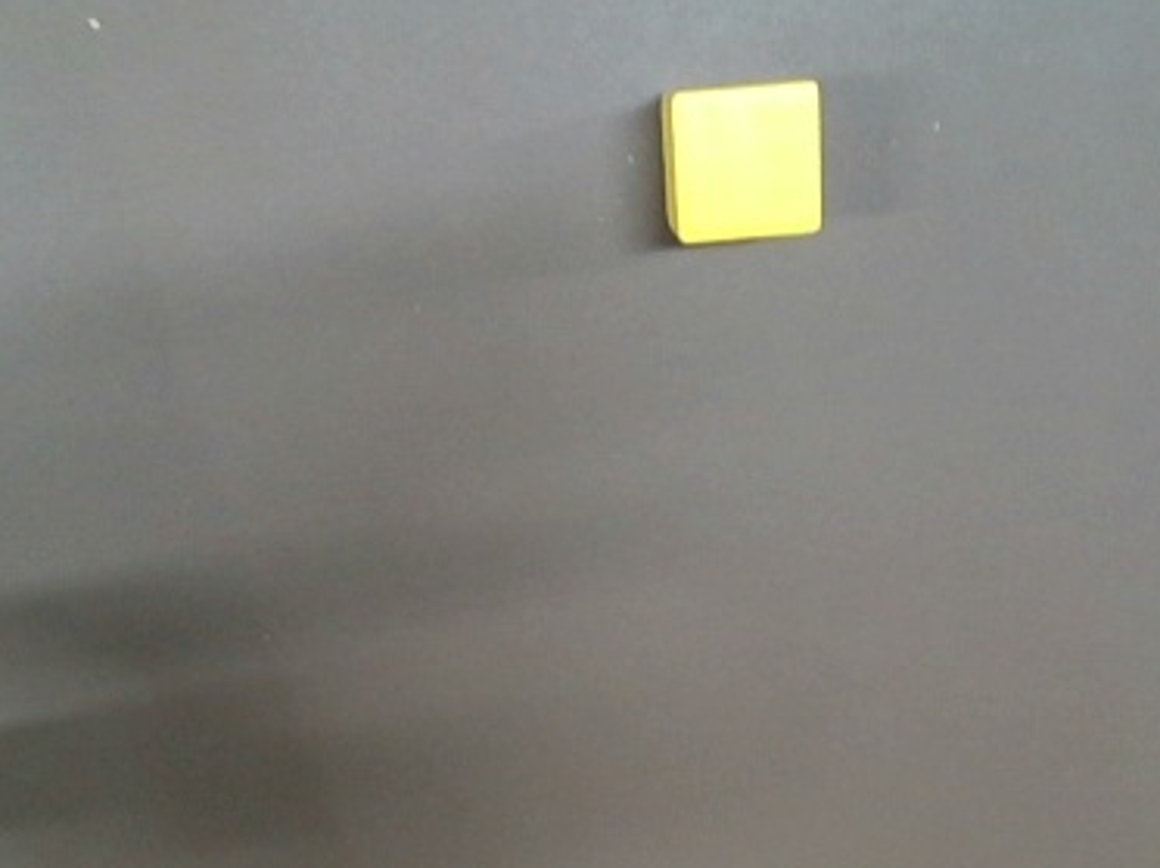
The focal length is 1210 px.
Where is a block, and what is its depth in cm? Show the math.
Pixel: (741, 144)
Opposite edges: (739, 84), (748, 236)
Size in the image = √((748 - 739)² + (236 - 84)²) = 152 px
True size ≈ 5.0 cm
Distance from the camera = focal length · true size / size in the image = 1210 · 5.0 / 152 = 39.8 cm
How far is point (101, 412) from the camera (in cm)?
48.2
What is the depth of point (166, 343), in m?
0.472
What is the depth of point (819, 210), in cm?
41.8
